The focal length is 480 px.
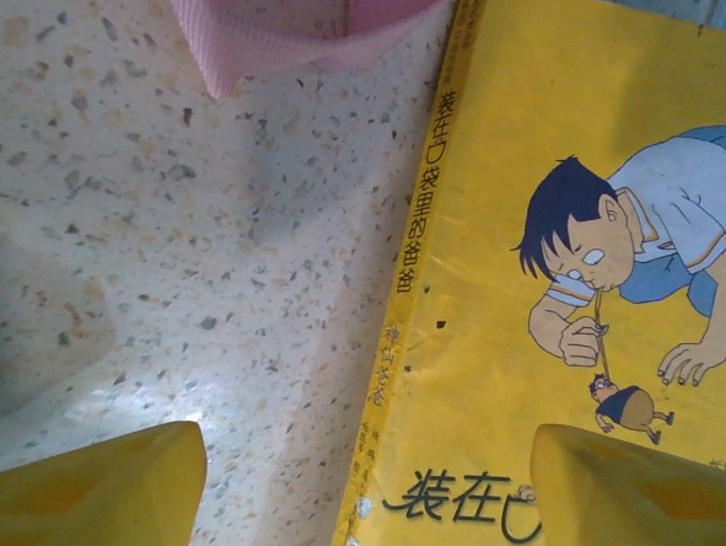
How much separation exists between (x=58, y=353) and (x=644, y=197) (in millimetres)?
165

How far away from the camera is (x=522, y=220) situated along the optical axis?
142 millimetres

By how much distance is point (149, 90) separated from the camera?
0.095 meters

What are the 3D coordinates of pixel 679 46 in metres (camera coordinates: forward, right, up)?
(0.147, 0.098, 0.070)

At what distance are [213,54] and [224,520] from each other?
0.121 metres

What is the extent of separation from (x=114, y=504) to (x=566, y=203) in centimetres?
13.5

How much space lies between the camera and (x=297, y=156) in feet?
0.395

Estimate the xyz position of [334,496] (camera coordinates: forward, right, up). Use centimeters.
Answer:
(16.3, -1.0, -7.6)

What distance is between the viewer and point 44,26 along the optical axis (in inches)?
3.24

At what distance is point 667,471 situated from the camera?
7.0cm

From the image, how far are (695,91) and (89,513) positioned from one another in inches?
7.37

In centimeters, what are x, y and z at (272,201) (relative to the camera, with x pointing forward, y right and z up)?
(11.9, -2.3, 1.8)

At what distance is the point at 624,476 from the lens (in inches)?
2.70

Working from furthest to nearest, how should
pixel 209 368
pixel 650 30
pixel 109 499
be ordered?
pixel 650 30
pixel 209 368
pixel 109 499

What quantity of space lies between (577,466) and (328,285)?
0.267 ft

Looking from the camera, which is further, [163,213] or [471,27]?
[471,27]

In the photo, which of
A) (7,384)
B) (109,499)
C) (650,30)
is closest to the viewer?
(109,499)

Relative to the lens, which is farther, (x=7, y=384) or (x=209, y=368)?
(x=209, y=368)

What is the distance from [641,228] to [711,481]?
0.332ft

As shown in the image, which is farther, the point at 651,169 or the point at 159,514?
the point at 651,169

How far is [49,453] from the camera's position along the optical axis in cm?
10.1

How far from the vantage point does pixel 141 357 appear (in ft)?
0.355

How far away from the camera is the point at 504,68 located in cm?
13.6
